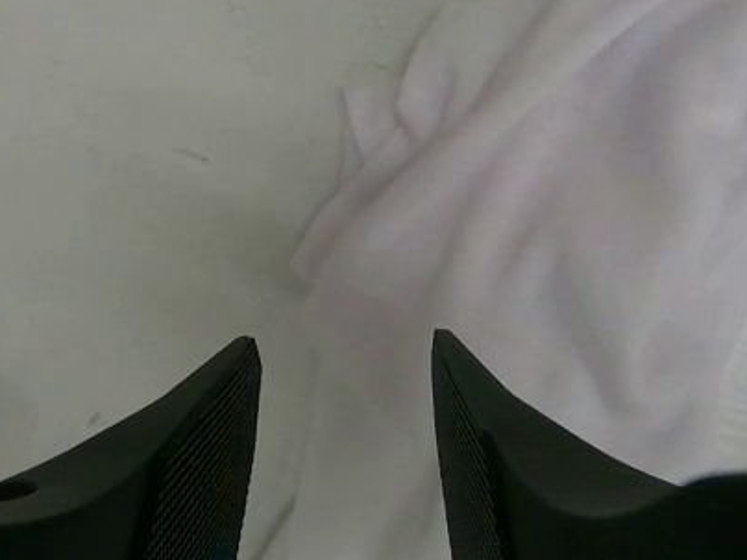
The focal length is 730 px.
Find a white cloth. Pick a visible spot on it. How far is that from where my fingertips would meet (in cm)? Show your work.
Where the fingertips would meet: at (343, 350), depth ≈ 14.9 cm
White cloth: at (568, 189), depth ≈ 17.0 cm
Ahead = object depth − fingertip depth = 17.0 − 14.9 = 2.1 cm
Right of the fingertips ≈ 5.2 cm
Down from the fingertips ≈ -3.5 cm
Distance = √(ahead² + right² + down²) = √(2.1² + 5.2² + (-3.5)²) = 6.6 cm
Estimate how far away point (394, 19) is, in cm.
20.0
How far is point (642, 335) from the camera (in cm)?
15.8
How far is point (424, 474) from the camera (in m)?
0.20
